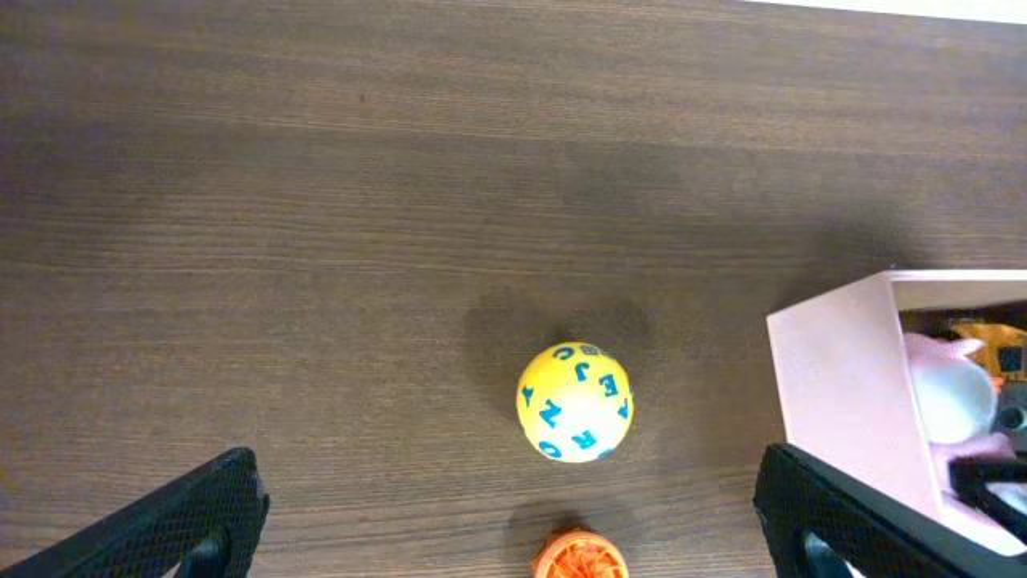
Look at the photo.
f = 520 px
### gripper aperture needed for the ball? Measure in centimetres. Number only.
6.3

